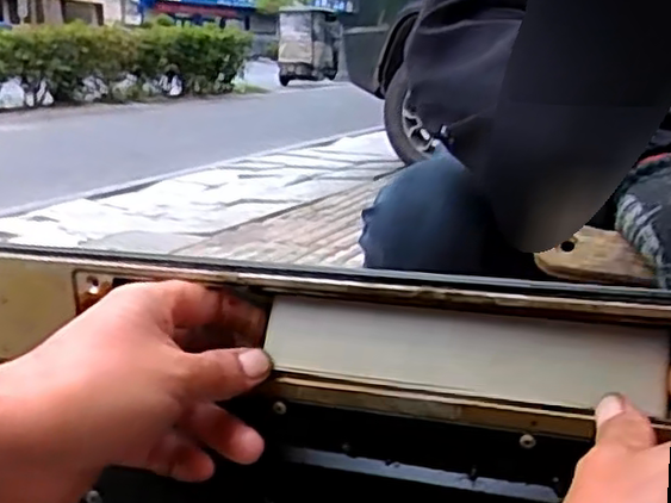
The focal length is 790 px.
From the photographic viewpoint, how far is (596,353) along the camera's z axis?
0.994 feet

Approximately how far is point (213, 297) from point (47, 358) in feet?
0.279

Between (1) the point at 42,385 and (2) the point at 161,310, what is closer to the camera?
(1) the point at 42,385

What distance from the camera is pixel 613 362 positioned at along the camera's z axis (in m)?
0.298

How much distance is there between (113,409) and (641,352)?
19.2 centimetres

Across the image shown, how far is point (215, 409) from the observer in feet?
1.103

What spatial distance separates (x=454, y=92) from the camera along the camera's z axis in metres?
0.571

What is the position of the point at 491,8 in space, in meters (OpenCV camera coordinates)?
(0.115, -0.178, 0.584)

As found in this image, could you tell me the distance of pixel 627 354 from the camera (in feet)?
0.979

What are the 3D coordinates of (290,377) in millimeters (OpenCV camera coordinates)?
(-19, 53, 334)

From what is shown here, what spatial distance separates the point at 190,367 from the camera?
29.2 cm

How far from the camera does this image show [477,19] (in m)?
0.586

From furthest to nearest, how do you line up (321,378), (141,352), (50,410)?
1. (321,378)
2. (141,352)
3. (50,410)

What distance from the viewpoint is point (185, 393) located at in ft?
0.957

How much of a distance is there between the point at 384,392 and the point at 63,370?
126 millimetres

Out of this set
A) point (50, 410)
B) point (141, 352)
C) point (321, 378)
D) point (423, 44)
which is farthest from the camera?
point (423, 44)

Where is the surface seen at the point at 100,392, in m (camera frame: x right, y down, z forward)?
(-0.079, 0.047, 0.266)

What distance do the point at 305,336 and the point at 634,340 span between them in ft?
0.430

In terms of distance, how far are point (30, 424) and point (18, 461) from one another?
0.49 inches

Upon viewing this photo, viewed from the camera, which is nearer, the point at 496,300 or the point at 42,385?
the point at 42,385

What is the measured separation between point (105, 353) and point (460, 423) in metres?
0.139

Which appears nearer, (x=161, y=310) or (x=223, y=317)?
(x=161, y=310)

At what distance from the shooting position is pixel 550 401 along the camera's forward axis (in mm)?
300
